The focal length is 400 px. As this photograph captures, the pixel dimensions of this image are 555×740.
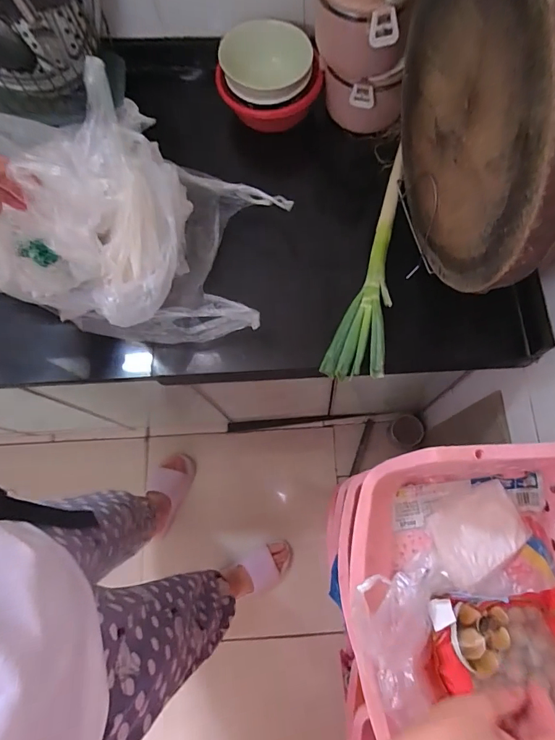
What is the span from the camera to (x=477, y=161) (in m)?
0.430

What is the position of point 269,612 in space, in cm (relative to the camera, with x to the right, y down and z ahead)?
(-1.2, 69.4, 112.7)

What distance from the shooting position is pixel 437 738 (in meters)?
0.292

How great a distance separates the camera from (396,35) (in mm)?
548

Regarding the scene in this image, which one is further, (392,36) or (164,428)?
(164,428)

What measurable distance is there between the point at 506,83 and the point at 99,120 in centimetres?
45.4

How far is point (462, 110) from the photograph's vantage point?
0.439 meters

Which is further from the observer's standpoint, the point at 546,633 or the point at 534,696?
the point at 546,633

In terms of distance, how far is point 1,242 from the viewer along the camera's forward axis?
0.591 meters

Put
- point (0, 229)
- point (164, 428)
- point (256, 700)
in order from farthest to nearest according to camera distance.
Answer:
1. point (164, 428)
2. point (256, 700)
3. point (0, 229)

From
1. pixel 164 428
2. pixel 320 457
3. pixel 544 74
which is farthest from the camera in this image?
pixel 320 457

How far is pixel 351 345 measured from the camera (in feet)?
1.973

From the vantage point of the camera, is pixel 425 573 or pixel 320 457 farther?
pixel 320 457

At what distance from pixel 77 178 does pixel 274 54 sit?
429mm

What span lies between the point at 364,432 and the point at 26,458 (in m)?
1.039

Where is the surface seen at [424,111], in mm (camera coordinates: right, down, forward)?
(200, -340, 531)

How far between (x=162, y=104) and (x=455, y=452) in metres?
0.911

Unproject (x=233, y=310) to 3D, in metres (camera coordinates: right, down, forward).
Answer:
(-0.055, -0.082, 0.592)

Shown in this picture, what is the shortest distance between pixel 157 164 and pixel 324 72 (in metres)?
0.328

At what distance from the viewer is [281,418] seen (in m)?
1.258

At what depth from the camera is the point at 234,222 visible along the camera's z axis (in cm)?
75.7

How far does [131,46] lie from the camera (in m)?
0.790

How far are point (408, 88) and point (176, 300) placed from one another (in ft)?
1.477
